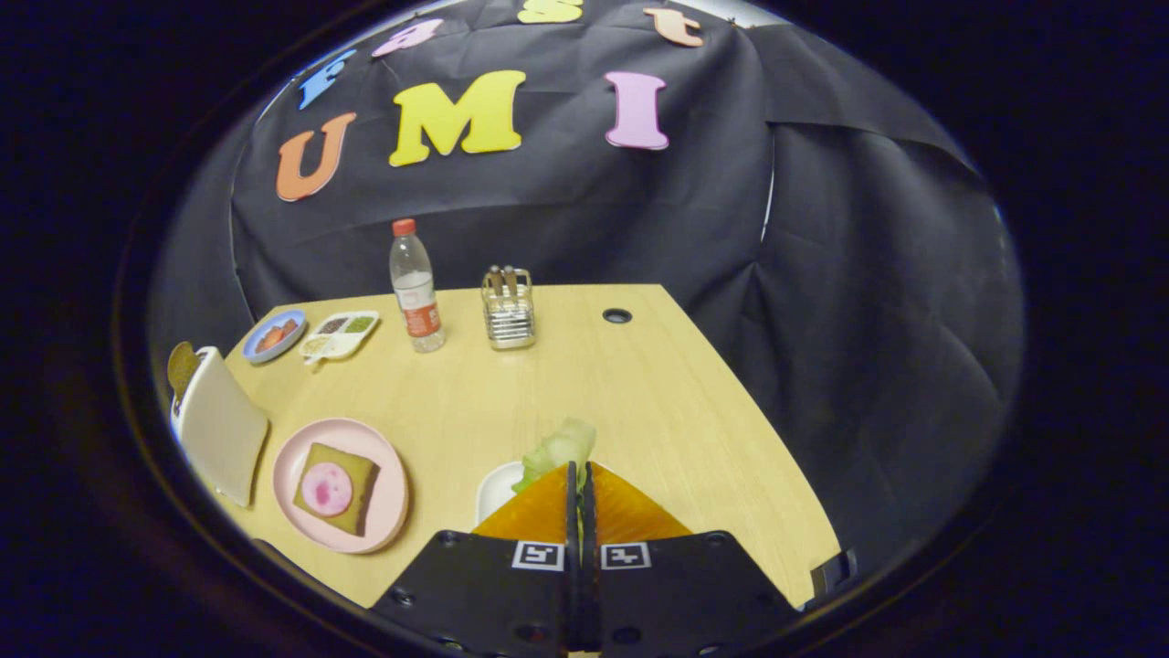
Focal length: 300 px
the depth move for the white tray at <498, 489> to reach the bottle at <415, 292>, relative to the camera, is farther
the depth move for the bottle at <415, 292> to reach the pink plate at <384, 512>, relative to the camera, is closer
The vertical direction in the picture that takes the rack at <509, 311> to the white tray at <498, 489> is down.
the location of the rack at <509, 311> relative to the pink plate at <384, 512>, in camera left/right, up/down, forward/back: 0.085 m to the right, 0.244 m up and 0.244 m forward
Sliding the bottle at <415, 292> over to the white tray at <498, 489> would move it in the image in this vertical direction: down.
